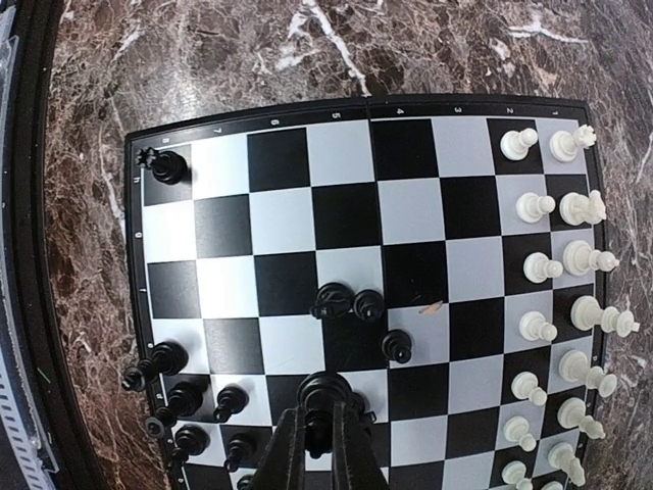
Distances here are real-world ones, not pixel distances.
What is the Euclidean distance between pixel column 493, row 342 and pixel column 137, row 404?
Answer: 22.4 centimeters
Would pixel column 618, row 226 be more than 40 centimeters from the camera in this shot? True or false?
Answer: false
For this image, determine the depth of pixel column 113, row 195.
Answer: 19.8 centimeters
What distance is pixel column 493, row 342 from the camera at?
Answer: 16.3 centimeters
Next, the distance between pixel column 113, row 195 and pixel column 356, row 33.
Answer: 18.3 centimeters
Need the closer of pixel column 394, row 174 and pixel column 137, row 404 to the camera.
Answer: pixel column 394, row 174
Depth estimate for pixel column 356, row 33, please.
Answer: 18.5 centimeters
